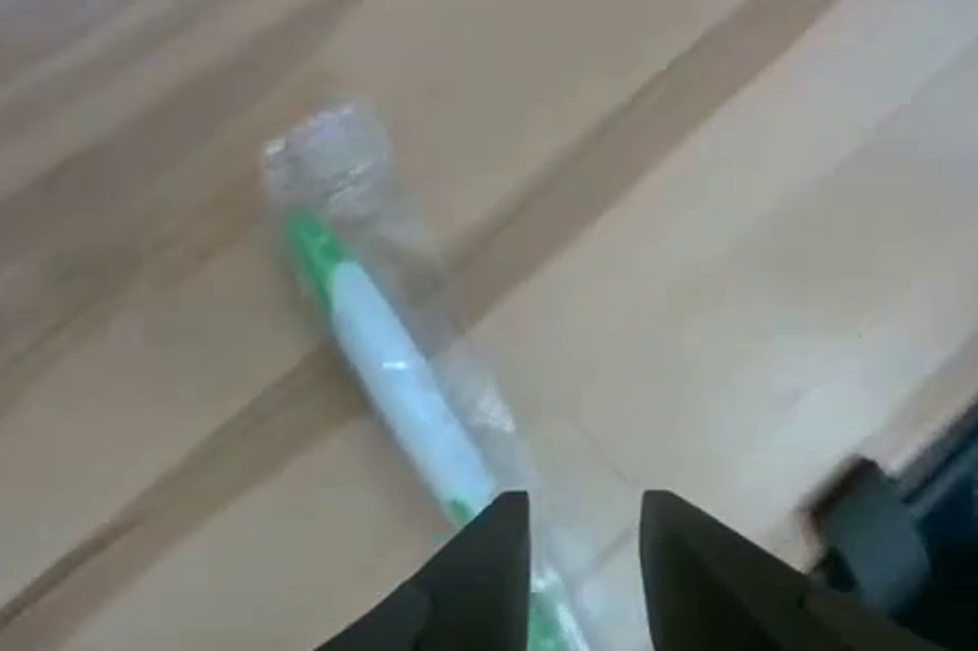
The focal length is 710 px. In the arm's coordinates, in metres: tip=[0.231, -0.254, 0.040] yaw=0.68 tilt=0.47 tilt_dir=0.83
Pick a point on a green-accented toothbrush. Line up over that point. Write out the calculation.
Green-accented toothbrush: pixel (401, 382)
Going straight down, the gripper lands at: (473, 429)
Offset right in the picture ≈ -0.017 m
Offset up in the picture ≈ 0.014 m
Picture right, in the arm's axes = (cos(yaw), sin(yaw)) = (cos(0.68), sin(0.68)) = (0.778, 0.629)
Picture up, in the arm's axes = (-sin(yaw), cos(yaw)) = (-0.629, 0.778)
Move = offset right · picture right + offset up · picture up = -0.017 · (0.778, 0.629) + 0.014 · (-0.629, 0.778) = (-0.022, 0.000) m
Target = tip + move = (0.231, -0.254) + (-0.022, 0.000) = (0.209, -0.254) m
Length of the move = √((-0.022)² + 0.000²) = 0.022 m
Lined up to begin with (within 0.02 m)? 0.022 ≥ 0.02, so no
